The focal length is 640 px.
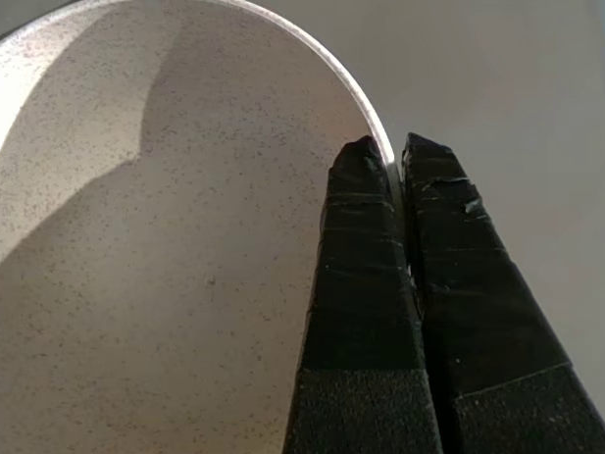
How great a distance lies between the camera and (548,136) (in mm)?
257

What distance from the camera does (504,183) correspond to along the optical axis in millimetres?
273

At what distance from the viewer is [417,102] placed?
27.2 cm

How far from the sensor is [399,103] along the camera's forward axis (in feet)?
0.901

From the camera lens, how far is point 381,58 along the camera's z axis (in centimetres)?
26.9

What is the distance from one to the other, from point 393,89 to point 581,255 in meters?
0.111

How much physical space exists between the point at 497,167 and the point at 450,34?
0.061 metres

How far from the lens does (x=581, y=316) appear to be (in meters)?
0.284

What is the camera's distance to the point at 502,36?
0.247 m

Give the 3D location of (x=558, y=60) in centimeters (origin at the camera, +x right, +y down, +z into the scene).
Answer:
(10.2, -6.6, 24.3)

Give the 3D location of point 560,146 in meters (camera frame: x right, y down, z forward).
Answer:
(0.108, -0.034, 0.257)

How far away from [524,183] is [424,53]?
0.071 metres

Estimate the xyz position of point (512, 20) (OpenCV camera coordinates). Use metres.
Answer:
(0.083, -0.083, 0.243)

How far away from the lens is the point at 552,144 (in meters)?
0.258

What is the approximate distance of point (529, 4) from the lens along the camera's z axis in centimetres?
23.8
